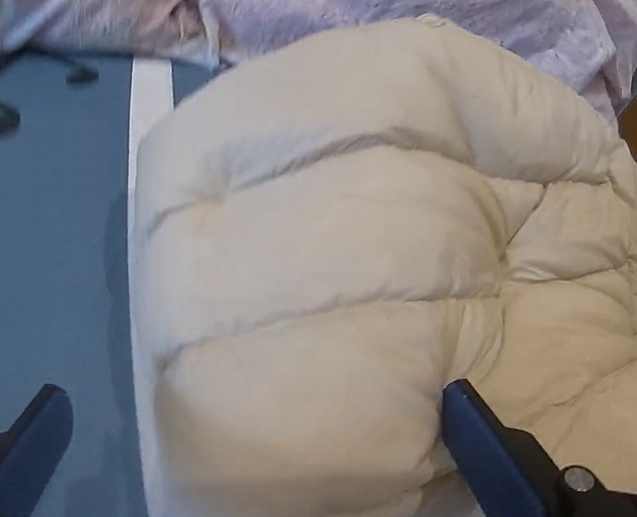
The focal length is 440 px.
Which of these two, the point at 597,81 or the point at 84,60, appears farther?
the point at 597,81

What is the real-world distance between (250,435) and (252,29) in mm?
287

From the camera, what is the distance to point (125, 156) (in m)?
0.21

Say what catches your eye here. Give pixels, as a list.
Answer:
- cream puffer jacket (368, 243)

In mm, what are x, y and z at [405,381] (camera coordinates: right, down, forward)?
(22, 30, 106)

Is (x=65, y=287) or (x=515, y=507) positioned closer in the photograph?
(x=515, y=507)

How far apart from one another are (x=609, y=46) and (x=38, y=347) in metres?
0.52

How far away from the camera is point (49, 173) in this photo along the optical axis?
0.611 ft

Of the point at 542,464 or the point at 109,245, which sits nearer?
the point at 542,464

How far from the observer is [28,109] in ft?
0.68

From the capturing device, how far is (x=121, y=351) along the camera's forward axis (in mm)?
152

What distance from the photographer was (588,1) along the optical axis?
12.55 inches

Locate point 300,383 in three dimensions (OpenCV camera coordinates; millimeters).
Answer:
(-4, 30, 103)

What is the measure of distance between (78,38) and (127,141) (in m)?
0.10

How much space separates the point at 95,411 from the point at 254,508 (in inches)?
3.01

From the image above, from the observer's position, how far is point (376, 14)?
0.30 meters

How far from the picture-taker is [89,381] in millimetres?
139

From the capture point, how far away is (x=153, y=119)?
0.24 metres
